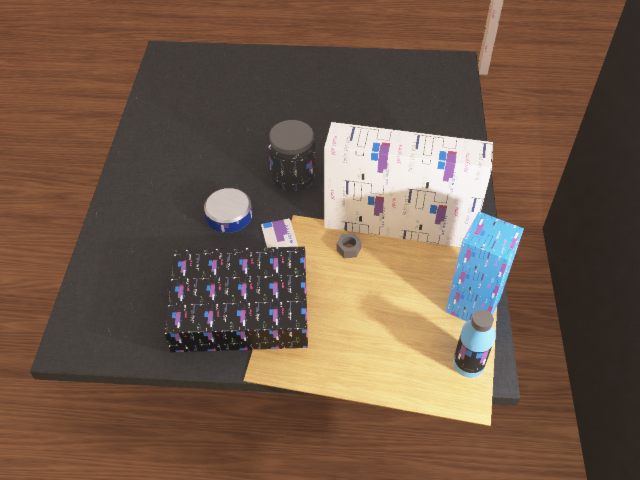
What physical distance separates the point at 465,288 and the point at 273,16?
1989mm

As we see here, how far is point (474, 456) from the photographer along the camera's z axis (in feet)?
5.447

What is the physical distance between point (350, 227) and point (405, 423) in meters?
0.658

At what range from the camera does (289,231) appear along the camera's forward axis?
1.283m

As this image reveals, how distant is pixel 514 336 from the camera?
6.120 ft

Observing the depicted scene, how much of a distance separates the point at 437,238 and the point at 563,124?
134.7 cm

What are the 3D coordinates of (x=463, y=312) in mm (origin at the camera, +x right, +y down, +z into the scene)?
(232, 117, 1147)

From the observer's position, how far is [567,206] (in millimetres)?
1864

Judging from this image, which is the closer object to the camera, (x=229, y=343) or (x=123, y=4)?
(x=229, y=343)

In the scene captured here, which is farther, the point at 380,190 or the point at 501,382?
the point at 380,190

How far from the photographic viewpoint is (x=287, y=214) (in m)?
1.313

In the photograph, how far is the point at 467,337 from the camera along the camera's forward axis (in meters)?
1.029

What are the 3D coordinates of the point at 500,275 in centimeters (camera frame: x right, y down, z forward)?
(26.4, 5.2, 103.8)

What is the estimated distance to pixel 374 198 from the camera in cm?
120.3

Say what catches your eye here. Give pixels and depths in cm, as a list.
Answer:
- card [279, 234]: 127.8 cm
- bottle [474, 344]: 102.5 cm

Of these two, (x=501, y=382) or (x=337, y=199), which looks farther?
(x=337, y=199)

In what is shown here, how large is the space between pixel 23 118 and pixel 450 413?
1941 millimetres

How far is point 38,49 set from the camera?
105.05 inches
